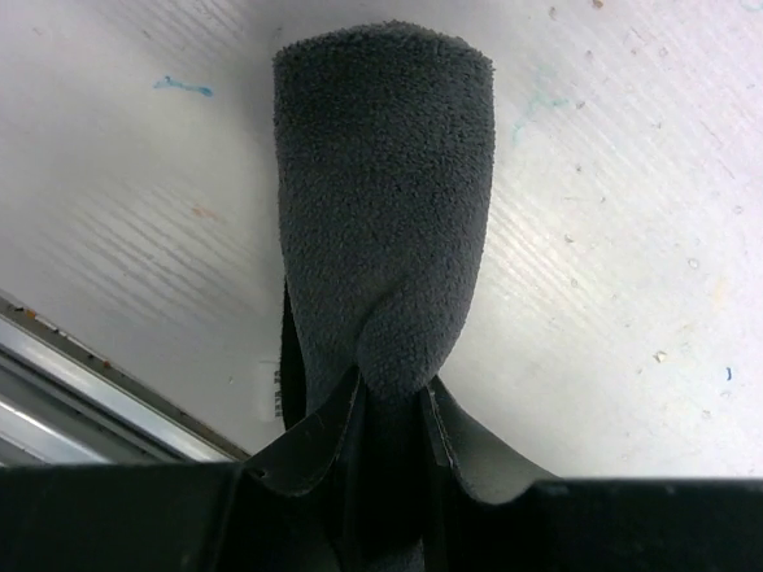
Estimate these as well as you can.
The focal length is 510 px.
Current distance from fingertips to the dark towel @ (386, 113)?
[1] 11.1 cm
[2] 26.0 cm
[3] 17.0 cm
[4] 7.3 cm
4
